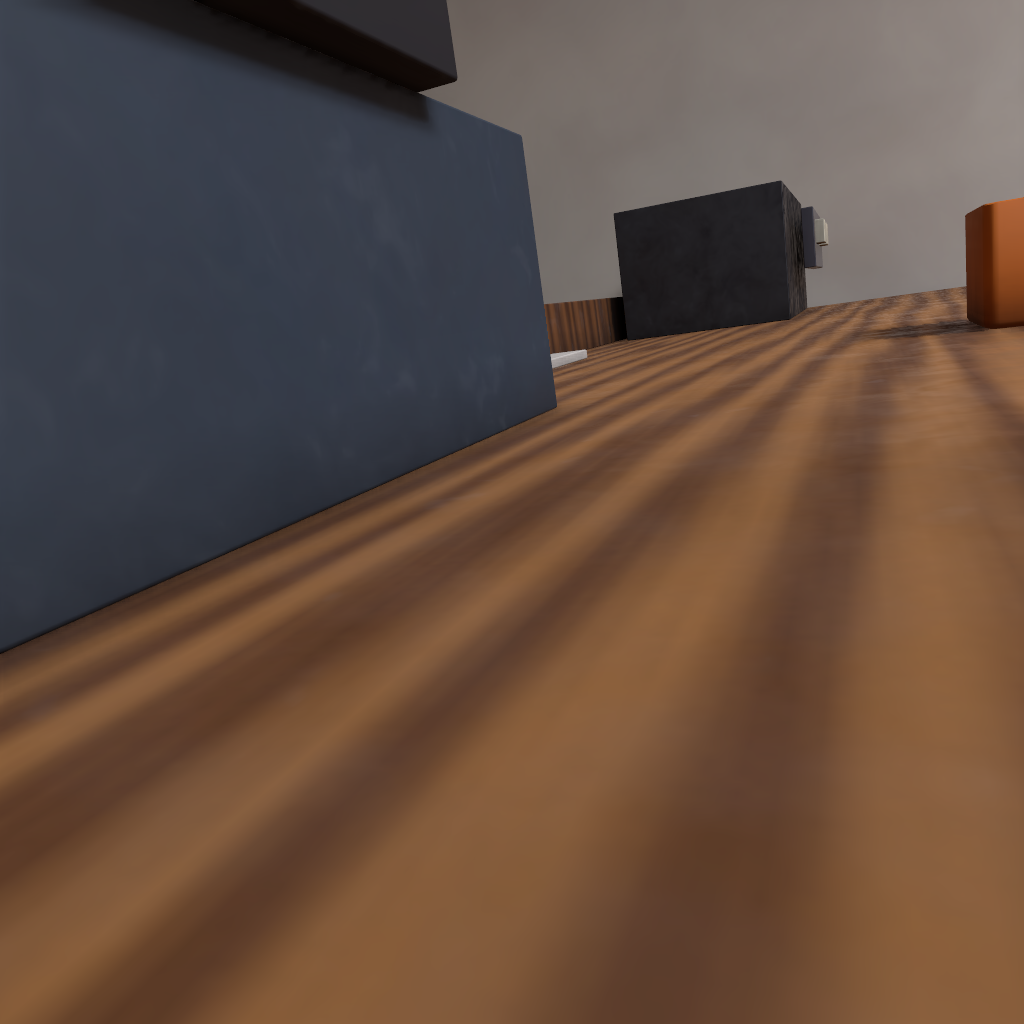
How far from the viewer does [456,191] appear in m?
0.415

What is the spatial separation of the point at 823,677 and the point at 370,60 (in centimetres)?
31.5

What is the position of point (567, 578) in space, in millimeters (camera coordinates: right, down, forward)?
(13, 15, 185)

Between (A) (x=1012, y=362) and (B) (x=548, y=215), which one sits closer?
(A) (x=1012, y=362)

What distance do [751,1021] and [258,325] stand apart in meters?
0.256

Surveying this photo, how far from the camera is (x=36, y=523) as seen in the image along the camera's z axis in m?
0.198

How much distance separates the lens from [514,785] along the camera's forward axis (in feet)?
0.344

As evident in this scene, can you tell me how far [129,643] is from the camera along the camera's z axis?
184 millimetres

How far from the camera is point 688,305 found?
140.8 centimetres

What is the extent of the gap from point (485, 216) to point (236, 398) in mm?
234

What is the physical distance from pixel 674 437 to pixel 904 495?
149 mm

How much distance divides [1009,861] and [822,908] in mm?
20

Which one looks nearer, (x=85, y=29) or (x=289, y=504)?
(x=85, y=29)

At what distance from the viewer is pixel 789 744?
0.105 metres

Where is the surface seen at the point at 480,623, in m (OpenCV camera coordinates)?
(-0.006, 0.023, 0.164)

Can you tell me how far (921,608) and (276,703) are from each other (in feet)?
0.370

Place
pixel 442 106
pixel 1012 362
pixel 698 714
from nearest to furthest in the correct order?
pixel 698 714
pixel 442 106
pixel 1012 362

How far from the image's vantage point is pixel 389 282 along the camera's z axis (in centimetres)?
35.2

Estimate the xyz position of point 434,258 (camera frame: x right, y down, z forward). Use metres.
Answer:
(-0.037, -0.122, 0.391)

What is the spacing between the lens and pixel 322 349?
30.6cm

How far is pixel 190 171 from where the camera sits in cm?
24.9

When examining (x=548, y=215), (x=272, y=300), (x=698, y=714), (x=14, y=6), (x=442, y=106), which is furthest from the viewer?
(x=548, y=215)

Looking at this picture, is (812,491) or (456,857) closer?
(456,857)
